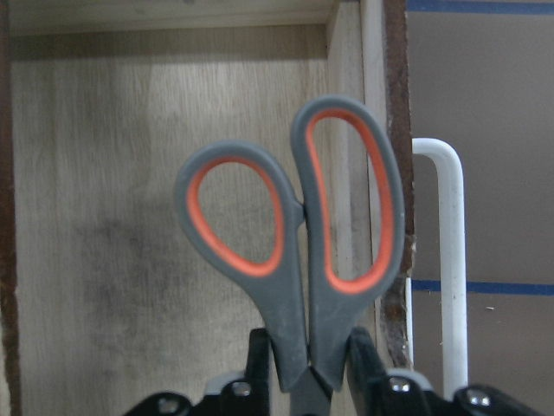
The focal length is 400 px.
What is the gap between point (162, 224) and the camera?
22.3 centimetres

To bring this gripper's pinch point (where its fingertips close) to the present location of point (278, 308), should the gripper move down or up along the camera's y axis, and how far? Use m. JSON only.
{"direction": "up", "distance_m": 0.023}

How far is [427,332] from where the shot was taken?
0.349 meters

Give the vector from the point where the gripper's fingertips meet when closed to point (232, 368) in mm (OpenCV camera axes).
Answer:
(-38, 33, 68)

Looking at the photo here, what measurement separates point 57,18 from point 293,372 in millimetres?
207

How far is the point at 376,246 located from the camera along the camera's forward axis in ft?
0.614

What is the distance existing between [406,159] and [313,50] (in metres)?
0.096

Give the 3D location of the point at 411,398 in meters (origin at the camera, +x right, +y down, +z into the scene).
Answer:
(0.036, 0.050, 0.107)

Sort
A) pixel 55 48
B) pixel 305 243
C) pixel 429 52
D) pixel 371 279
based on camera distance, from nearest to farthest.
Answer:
pixel 371 279
pixel 305 243
pixel 55 48
pixel 429 52

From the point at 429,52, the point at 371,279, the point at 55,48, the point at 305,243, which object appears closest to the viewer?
the point at 371,279

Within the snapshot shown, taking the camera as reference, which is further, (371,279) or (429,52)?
(429,52)

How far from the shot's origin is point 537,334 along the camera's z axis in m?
0.347

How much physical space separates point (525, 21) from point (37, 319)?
0.419 m

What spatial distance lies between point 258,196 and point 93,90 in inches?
4.22

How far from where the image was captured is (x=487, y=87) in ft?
1.104

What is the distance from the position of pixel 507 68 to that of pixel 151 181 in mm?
303

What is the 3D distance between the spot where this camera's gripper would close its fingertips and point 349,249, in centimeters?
6.0

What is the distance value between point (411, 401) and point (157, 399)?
0.067 meters

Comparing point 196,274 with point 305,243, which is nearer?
point 305,243

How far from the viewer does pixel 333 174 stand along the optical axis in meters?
0.226

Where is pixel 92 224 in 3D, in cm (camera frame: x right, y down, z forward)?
(-10.3, 0.9, 22.3)

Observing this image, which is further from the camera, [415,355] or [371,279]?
[415,355]

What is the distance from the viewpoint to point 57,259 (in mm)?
223

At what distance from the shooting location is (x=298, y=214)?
142 millimetres

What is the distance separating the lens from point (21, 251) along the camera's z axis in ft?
0.730

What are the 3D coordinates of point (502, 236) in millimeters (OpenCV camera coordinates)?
(192, 23, 343)

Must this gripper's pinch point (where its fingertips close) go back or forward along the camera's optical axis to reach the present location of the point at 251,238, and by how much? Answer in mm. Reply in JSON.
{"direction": "forward", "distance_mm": 64}
